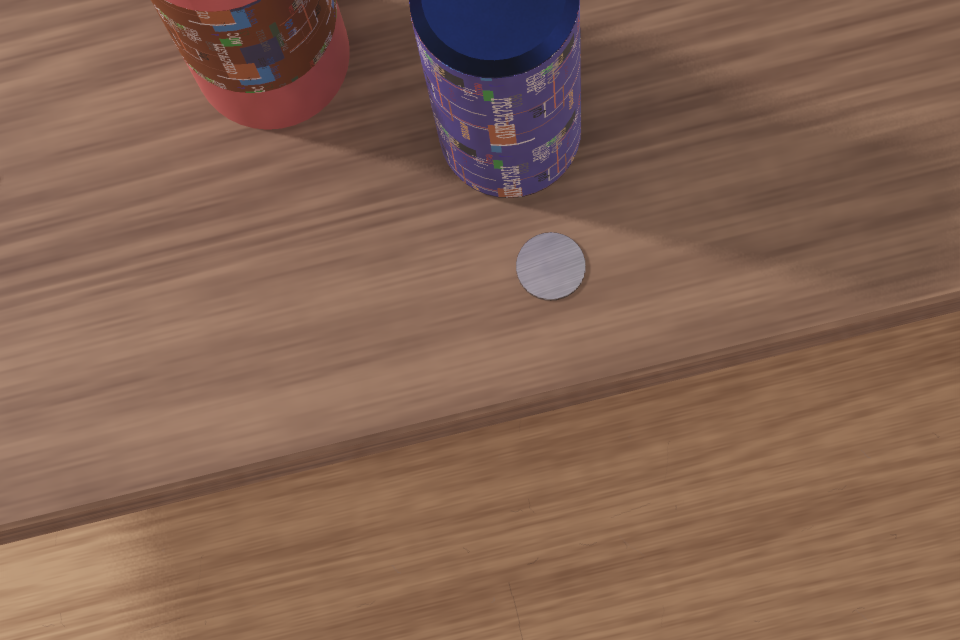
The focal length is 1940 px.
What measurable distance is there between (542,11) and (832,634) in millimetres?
842

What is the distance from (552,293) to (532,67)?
5.27 inches

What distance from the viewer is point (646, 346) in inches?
27.75

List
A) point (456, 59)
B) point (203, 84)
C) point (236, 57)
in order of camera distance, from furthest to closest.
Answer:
point (203, 84) → point (236, 57) → point (456, 59)

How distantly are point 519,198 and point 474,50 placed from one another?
0.135 metres

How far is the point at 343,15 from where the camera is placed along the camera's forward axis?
742 mm

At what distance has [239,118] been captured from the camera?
726mm

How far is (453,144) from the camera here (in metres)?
0.679

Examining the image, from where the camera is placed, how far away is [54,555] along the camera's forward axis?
1.385 meters

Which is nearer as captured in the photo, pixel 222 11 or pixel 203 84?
pixel 222 11

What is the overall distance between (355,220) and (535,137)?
0.096 m

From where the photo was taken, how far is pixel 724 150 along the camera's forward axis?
72.1 cm

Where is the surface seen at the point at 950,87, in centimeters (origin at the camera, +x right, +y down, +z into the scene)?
(17.5, -8.7, 72.2)

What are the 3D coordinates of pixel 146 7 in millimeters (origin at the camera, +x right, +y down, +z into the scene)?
(-129, -121, 747)

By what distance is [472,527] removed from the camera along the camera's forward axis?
1374 millimetres

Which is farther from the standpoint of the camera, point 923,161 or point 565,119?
point 923,161

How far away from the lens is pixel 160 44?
29.24 inches
